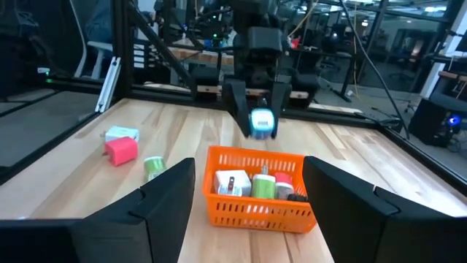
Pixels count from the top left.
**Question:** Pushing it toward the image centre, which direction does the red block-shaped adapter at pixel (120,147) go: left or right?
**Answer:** Right

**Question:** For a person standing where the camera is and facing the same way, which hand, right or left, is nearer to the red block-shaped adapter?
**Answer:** Left

